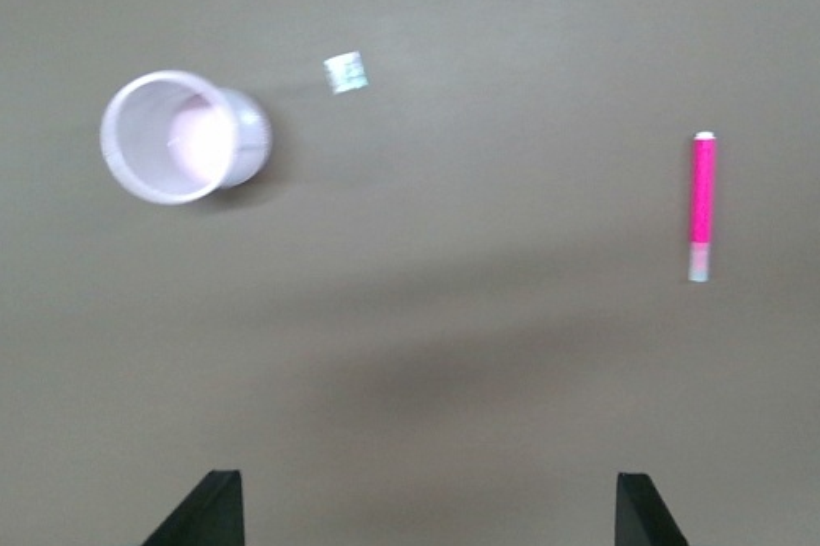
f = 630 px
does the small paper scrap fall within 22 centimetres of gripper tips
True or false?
False.

